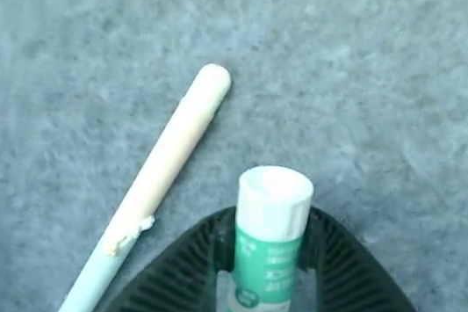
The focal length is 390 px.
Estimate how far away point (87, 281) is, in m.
0.162
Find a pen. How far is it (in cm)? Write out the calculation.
Position in the image: (163, 184)
Edge pixels: (124, 197), (152, 214)
Span in the image = sqrt((152 - 124)^2 + (214 - 197)^2) = 33 px
Actual span ≈ 1.2 cm
Distance = focal length * actual span / span in the image = 390 * 1.2 / 33 = 14.2 cm
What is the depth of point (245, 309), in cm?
11.6
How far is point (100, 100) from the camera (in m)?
0.150
